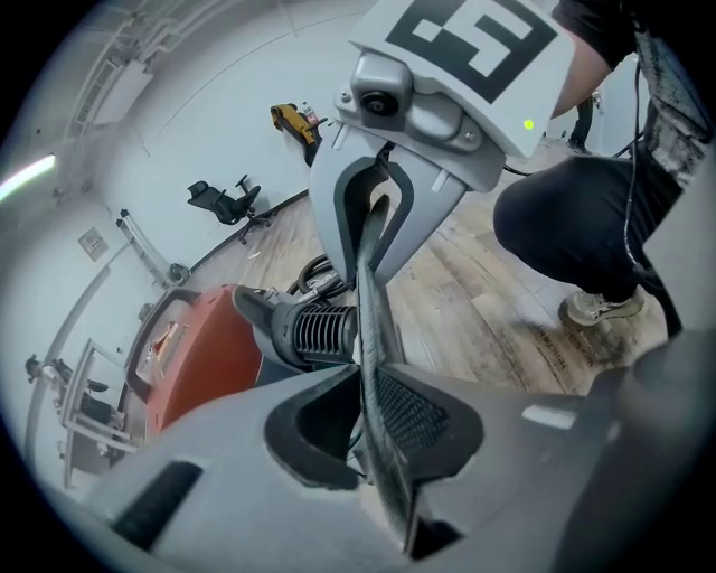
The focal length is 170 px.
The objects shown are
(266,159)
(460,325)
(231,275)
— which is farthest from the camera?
(266,159)

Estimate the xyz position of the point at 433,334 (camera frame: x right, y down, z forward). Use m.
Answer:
(0.206, 0.156, 0.466)

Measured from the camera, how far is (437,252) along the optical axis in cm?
67.0

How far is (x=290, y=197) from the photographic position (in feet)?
7.39

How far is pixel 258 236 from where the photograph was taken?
1.83 meters

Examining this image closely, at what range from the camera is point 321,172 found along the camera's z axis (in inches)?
3.61

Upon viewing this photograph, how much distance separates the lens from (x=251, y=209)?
76.63 inches

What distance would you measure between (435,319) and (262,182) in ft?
8.87

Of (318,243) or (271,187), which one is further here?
(271,187)

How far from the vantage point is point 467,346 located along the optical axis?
406mm

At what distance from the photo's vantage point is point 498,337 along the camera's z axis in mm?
384

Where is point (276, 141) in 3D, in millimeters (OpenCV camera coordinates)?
(-1119, -1810, 1677)

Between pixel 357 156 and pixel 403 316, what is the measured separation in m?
0.51

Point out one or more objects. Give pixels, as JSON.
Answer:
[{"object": "inlet", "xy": [318, 331]}]

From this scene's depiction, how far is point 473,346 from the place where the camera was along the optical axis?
39.8 cm

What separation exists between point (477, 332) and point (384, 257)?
1.526 feet

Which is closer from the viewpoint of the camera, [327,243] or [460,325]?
[327,243]

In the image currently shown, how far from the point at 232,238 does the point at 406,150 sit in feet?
11.01
